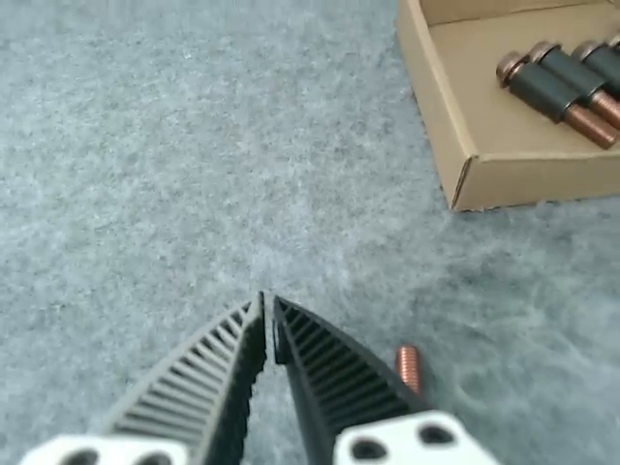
Looking at this photo, what's the depth of the surface at (36, 399)?
Answer: 17.4 cm.
What is the Euclidean distance between the surface at (36, 399) and the surface at (367, 160)?
Answer: 18.3 cm.
Find which of the surface at (367, 160) and the surface at (174, 404) lies farther from the camera.
Answer: The surface at (367, 160).
Please report the distance between the lens and the surface at (534, 170).
Answer: 18.2 cm.
Depth of the surface at (452, 330) from the viewer?
Answer: 18.3 cm.
What depth would a depth sensor at the camera report for the surface at (201, 272)?
Answer: 19.9 cm.
I need the actual distance from the surface at (388, 246) to the surface at (534, 170), not the on-screen one.
Answer: 6.8 cm.
How far is the surface at (201, 272) located from the surface at (452, 330)?
Answer: 11.2 cm.
